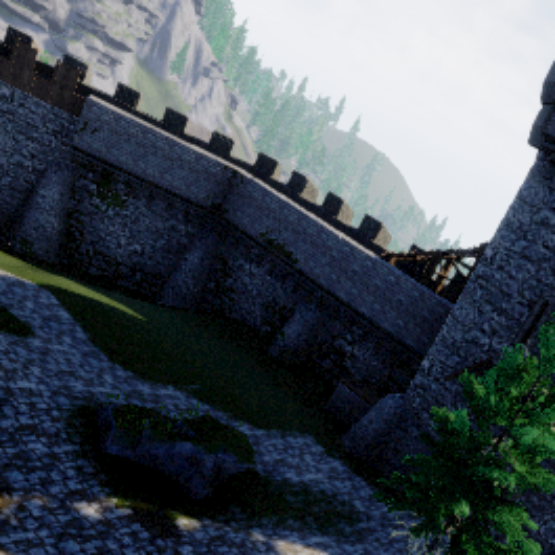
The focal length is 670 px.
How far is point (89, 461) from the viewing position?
19.1m

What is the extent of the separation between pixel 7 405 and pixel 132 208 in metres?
21.4

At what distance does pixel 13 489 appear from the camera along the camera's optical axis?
668 inches

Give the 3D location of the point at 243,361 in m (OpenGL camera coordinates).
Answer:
(-1.52, -4.12, -32.08)

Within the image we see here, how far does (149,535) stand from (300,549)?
472 cm

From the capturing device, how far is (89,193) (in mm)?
39844

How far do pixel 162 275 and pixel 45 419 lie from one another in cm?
2132

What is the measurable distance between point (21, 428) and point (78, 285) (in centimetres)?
1526

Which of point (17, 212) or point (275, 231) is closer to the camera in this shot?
point (275, 231)

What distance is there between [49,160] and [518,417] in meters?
31.1

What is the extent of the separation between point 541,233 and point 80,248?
26.2 meters

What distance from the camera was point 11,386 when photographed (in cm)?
2056

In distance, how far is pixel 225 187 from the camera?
128 ft

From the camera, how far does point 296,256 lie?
3549cm

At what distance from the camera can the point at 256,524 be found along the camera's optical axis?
1953 centimetres

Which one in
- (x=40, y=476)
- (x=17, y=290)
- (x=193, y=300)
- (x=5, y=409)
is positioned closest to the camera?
(x=40, y=476)

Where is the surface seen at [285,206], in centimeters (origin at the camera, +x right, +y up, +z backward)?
(59, 335, -3630)

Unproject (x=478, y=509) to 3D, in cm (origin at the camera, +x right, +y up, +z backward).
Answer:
(523, -602, -1619)

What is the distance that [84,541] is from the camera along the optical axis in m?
16.0

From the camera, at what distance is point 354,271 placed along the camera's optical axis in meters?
33.0

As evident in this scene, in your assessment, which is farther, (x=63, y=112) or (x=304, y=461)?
(x=63, y=112)

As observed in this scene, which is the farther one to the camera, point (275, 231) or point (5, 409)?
point (275, 231)

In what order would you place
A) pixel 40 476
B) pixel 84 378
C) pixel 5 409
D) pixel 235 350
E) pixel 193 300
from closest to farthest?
pixel 40 476
pixel 5 409
pixel 84 378
pixel 235 350
pixel 193 300
